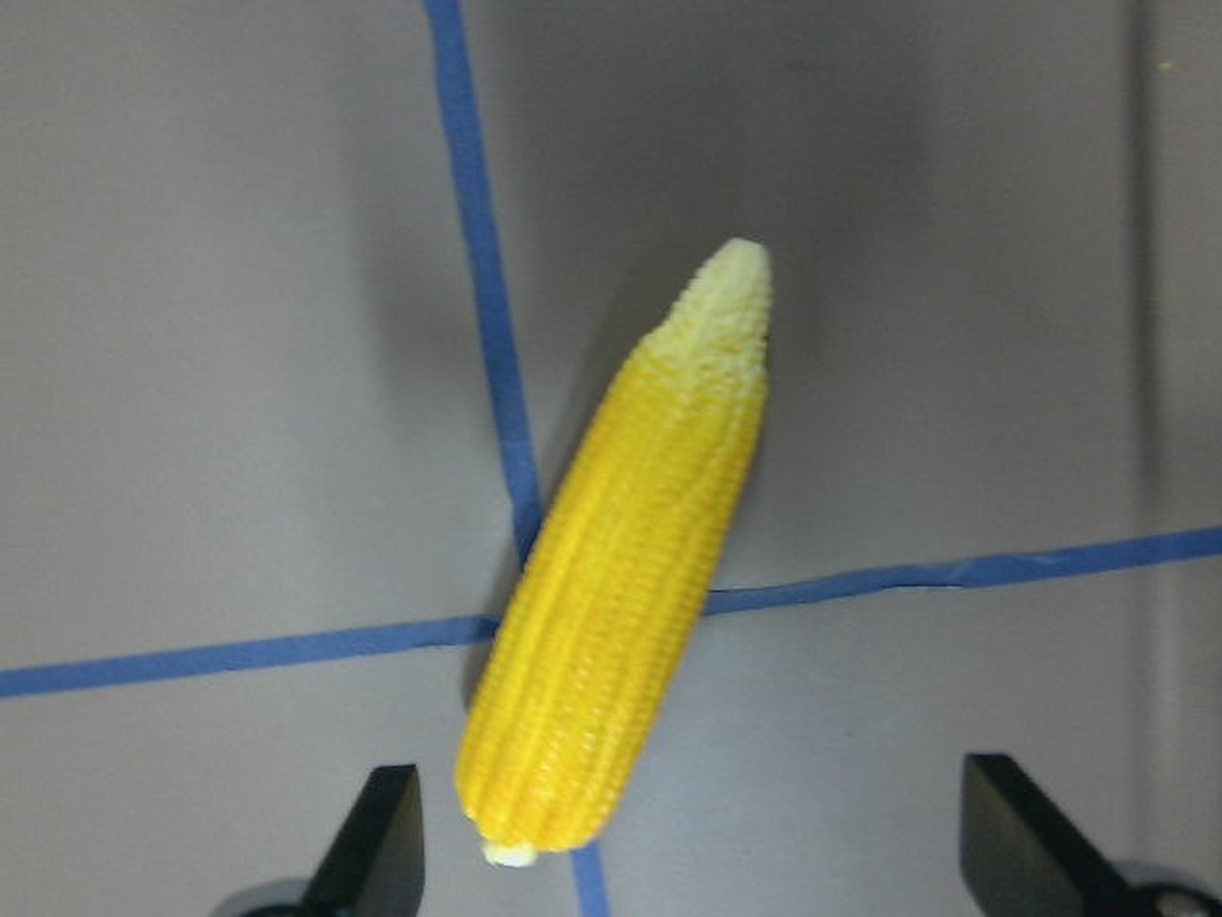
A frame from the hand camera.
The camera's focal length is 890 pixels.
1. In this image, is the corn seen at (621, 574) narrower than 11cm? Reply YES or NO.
YES
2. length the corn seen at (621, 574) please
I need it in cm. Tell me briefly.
My estimate is 19cm.
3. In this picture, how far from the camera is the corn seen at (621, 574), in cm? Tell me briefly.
24cm or so.
